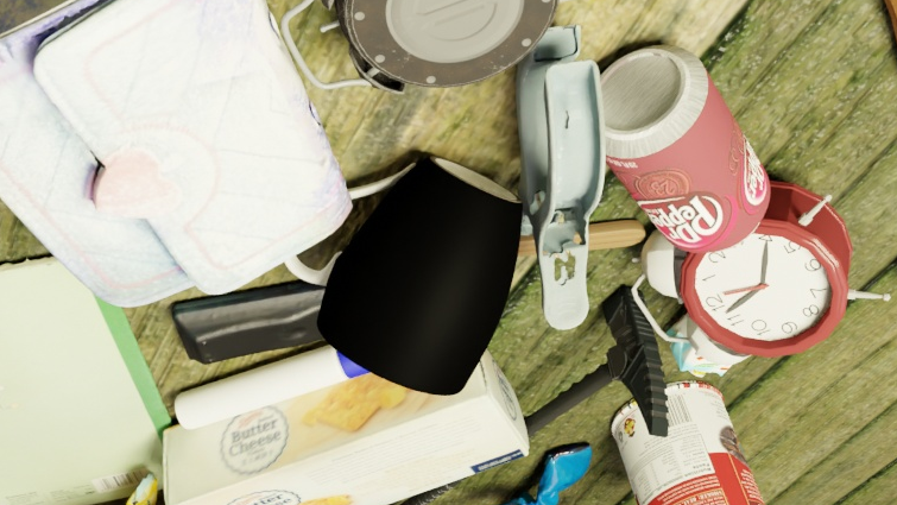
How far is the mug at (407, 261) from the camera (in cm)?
54.6
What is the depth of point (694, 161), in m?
0.51
